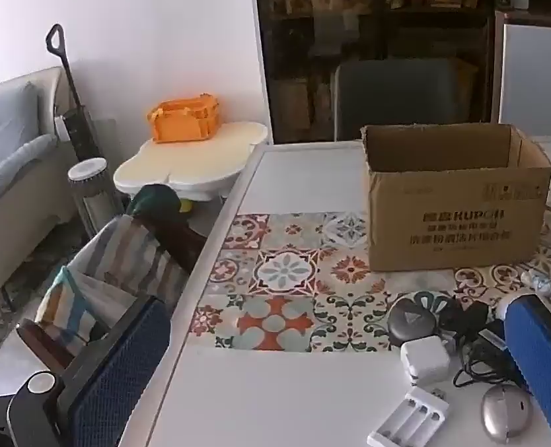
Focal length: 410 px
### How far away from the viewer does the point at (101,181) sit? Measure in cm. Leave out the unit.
158

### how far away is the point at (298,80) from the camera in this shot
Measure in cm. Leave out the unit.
147

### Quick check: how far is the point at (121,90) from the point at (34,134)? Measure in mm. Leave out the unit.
558

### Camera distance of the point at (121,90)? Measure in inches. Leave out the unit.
75

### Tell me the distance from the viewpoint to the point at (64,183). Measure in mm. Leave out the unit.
1998

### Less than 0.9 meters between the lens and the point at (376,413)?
Yes

